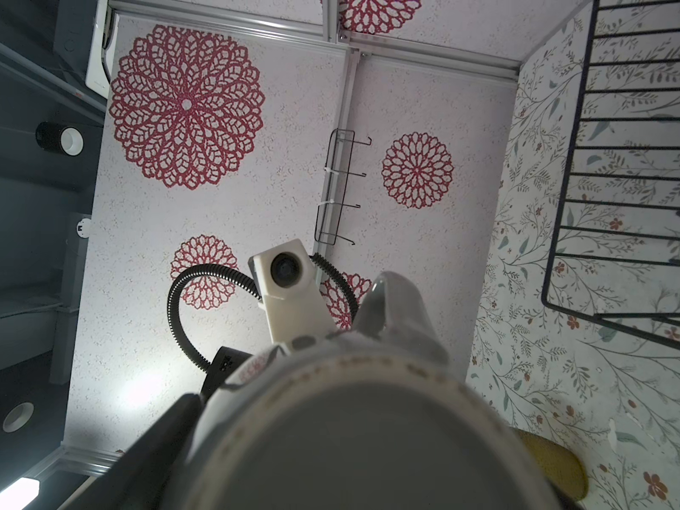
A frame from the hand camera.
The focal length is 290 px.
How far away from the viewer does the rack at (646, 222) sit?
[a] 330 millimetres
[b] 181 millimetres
[a]

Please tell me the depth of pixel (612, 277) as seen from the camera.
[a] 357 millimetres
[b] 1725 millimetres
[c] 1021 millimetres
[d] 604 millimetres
[a]

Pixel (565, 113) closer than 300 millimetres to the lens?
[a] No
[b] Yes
[a]

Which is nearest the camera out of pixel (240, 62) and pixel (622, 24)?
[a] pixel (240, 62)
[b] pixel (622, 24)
[b]

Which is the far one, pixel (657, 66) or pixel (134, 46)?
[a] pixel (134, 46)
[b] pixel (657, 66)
[a]

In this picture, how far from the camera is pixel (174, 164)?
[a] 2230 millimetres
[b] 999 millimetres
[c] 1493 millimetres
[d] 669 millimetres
[d]

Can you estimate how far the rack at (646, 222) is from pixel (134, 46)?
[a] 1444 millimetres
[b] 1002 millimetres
[b]

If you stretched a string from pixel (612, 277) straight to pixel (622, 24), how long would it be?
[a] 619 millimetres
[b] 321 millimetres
[b]

